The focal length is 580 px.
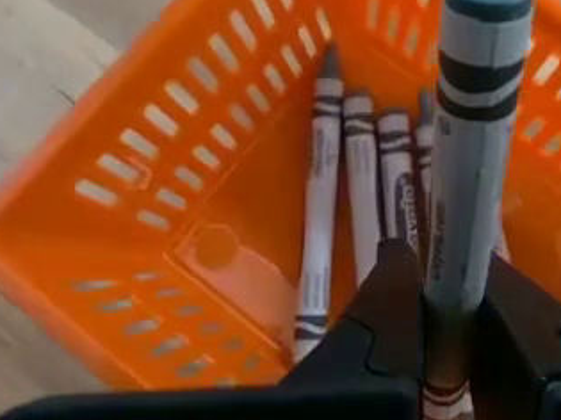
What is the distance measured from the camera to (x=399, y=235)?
155 mm

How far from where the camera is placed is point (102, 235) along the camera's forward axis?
14.5 cm

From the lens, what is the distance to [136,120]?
12.9 centimetres

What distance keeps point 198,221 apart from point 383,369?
0.115 m

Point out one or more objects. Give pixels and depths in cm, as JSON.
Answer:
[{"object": "grey crayon", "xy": [472, 137], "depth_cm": 6.0}, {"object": "orange basket", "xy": [202, 209], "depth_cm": 17.0}]

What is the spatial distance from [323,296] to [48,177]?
0.238 feet

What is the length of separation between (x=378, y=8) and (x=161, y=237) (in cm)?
8.6

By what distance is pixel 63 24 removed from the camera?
19.0 centimetres

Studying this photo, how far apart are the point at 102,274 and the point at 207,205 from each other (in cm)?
4.0

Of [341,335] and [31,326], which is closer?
[341,335]

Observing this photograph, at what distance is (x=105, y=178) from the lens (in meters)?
0.134

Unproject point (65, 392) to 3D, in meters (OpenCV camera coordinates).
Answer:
(-0.056, 0.049, 0.173)

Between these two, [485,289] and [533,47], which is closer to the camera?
[485,289]

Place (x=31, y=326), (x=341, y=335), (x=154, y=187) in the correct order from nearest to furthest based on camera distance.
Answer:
1. (x=341, y=335)
2. (x=154, y=187)
3. (x=31, y=326)

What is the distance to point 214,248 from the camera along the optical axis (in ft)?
0.558

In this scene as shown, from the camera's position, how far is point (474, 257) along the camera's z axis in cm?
7.3

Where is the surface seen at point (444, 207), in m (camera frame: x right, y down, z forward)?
(0.020, 0.000, 0.069)

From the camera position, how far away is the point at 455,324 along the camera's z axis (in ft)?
0.265
